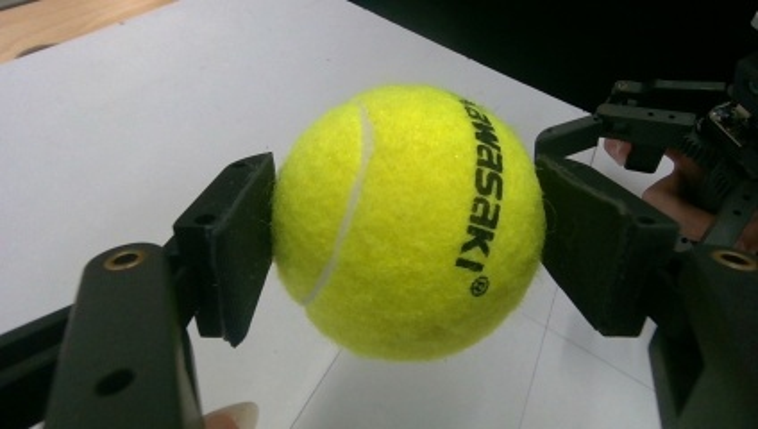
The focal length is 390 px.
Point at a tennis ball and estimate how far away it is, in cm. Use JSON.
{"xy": [408, 218], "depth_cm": 6.5}
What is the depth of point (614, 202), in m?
0.077
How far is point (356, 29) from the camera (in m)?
0.394
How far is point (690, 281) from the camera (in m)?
0.067
